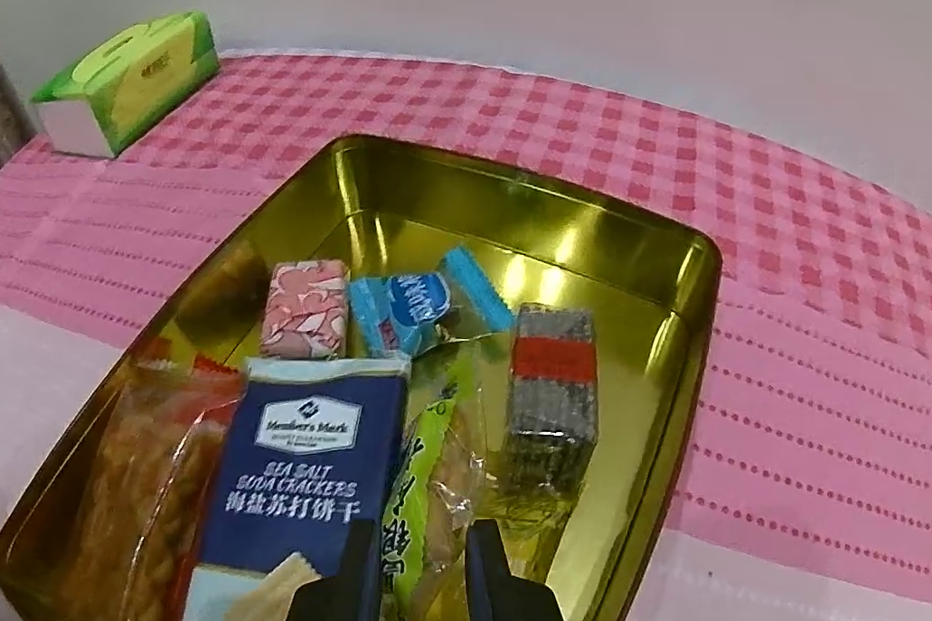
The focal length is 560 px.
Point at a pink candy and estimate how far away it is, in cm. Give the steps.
Location: (305, 309)
Endpoints: (265, 309), (347, 309)
Span in the image = 347 - 265 = 82 px
True span ≈ 3.2 cm
Distance from the camera = focal length · true span / span in the image = 560 · 3.2 / 82 = 21.9 cm
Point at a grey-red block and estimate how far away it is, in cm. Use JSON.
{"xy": [556, 378], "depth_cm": 16.5}
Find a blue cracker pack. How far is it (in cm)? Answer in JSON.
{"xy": [307, 466], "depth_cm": 14.4}
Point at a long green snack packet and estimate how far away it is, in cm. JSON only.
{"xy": [425, 450], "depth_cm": 12.5}
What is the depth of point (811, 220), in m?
0.26
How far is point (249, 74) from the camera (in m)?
0.38
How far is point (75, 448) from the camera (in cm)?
16.2
